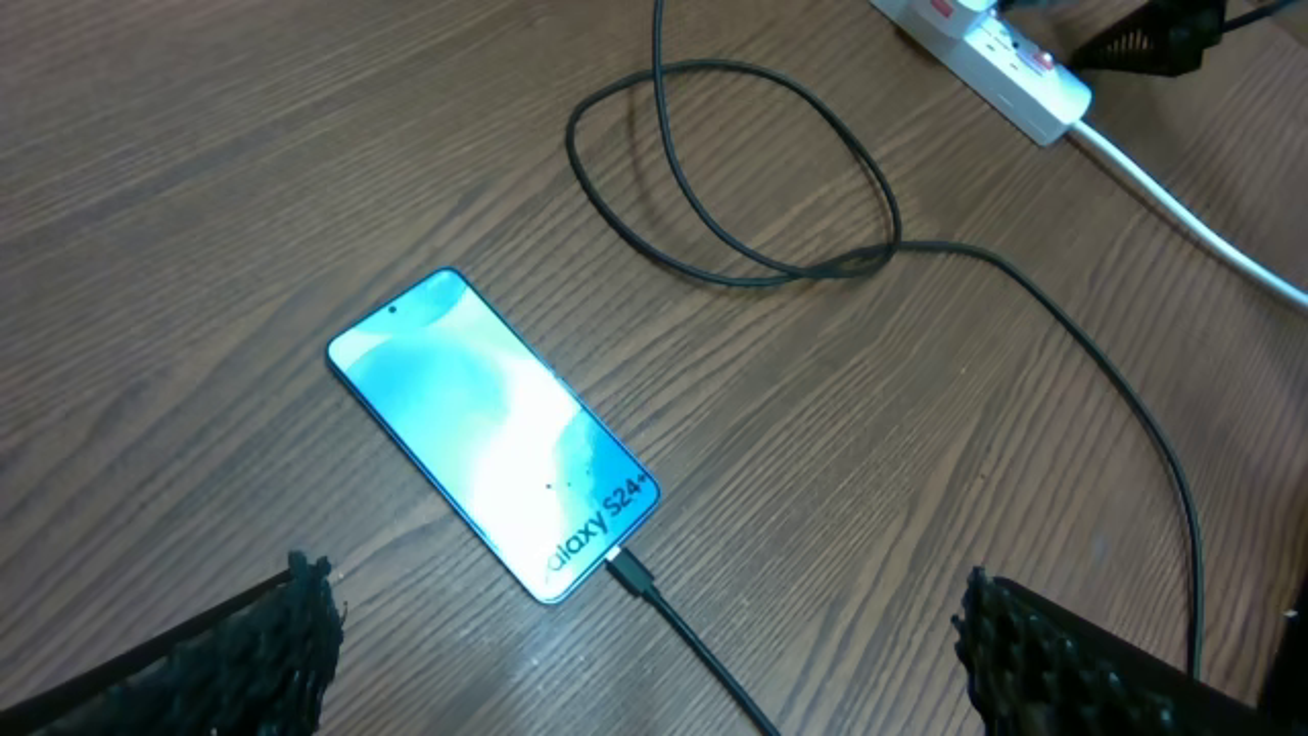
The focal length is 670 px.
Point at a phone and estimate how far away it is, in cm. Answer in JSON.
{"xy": [538, 477], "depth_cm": 30.1}
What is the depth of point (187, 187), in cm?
32.7
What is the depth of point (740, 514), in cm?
32.6
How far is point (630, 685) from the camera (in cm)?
28.4
